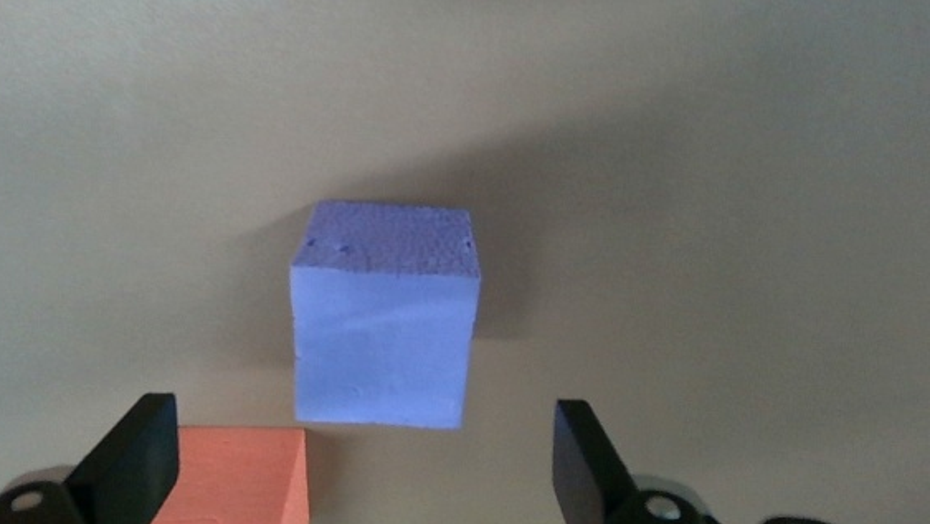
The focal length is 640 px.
Query: From the viewpoint of someone looking back toward the camera, is the red block at (233, 518) right of the purple-blue block at (385, 275)?
Result: yes
Query: If a sideways scanning beam hits the red block at (233, 518) after the purple-blue block at (385, 275), is it travelling toward the right or left?
Result: left
